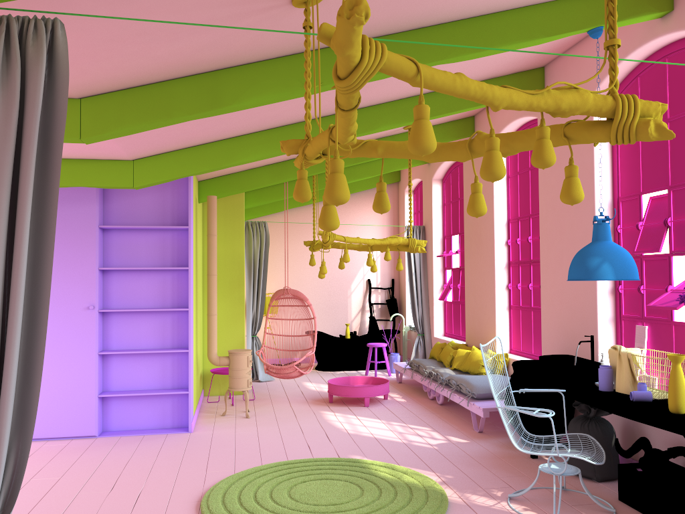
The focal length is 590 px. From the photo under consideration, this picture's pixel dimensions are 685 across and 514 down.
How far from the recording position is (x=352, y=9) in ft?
5.74

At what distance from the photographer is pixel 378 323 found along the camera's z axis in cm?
1272

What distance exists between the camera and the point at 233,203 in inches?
356

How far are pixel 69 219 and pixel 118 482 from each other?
9.81ft

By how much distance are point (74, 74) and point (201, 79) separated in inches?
32.8

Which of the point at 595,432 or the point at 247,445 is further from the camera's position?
the point at 247,445

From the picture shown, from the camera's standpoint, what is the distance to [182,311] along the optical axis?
22.9 ft

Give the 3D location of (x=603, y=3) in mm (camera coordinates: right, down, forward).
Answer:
(2036, -2037, 4635)

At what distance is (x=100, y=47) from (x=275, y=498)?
3.34 m

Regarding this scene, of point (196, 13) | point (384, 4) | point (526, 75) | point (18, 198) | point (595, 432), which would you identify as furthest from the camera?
point (526, 75)

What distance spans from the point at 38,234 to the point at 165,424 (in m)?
5.05

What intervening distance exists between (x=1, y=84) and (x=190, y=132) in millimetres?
3285

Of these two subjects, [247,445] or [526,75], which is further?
[526,75]

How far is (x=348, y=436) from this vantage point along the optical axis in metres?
6.51

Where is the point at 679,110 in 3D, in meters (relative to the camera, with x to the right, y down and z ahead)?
(2.83, -1.29, 4.98)

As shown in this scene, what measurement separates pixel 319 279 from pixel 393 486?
792cm

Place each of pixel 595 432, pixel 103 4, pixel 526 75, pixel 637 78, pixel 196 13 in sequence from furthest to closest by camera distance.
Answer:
1. pixel 526 75
2. pixel 637 78
3. pixel 595 432
4. pixel 196 13
5. pixel 103 4

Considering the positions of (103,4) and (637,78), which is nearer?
(103,4)

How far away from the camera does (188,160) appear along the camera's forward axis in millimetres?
6028

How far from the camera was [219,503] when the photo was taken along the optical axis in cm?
442

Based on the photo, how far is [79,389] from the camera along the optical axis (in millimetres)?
6512

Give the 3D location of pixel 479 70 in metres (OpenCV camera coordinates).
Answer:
(1.42, -2.00, 6.13)

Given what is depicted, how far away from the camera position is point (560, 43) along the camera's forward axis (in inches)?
234
